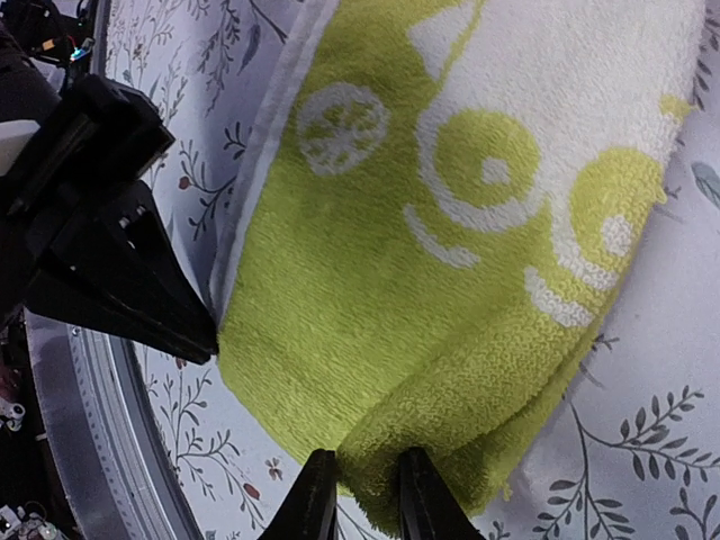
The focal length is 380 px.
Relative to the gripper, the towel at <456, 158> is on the right.
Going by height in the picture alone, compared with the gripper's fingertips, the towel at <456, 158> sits higher.
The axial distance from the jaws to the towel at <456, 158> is 3.6 cm.
